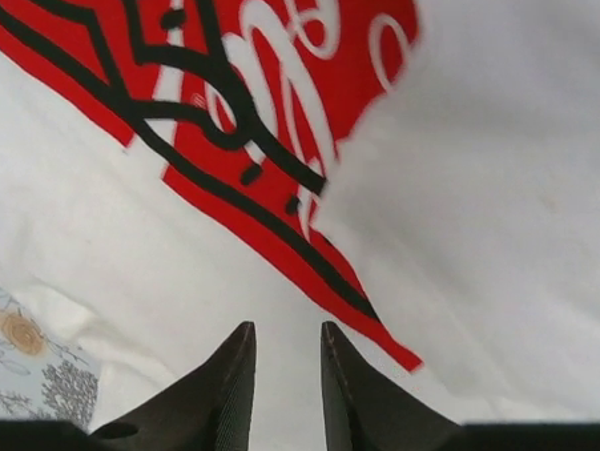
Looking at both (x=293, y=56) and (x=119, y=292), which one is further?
(x=119, y=292)

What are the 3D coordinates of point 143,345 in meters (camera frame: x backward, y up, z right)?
(-0.265, -0.062, -0.081)

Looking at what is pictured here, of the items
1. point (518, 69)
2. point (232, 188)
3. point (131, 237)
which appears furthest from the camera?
point (131, 237)

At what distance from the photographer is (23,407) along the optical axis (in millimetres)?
324

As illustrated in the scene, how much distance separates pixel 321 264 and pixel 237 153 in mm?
55

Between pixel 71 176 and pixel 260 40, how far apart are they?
112 millimetres

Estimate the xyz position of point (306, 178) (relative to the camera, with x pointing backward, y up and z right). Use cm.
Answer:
(-20.0, 1.7, 0.2)

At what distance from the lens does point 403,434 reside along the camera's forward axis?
71 mm

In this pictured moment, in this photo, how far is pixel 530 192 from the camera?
0.177 metres

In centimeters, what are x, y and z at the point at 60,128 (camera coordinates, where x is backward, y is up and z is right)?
(-23.0, 4.2, -10.5)

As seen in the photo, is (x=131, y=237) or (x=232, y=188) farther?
(x=131, y=237)

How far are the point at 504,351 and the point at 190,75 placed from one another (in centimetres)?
15.9

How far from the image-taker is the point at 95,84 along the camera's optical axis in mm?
216

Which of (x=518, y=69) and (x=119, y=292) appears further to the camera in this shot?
(x=119, y=292)

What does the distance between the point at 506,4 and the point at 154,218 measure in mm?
156

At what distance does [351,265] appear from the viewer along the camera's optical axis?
0.207 metres

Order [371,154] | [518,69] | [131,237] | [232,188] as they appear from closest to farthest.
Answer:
[518,69] < [371,154] < [232,188] < [131,237]

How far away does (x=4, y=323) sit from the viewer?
29.8 centimetres

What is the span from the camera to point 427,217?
191 millimetres

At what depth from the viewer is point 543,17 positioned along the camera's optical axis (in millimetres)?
159

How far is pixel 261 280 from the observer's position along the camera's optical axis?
0.223m

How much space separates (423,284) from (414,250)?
0.014 metres

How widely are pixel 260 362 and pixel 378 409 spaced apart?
0.163 metres
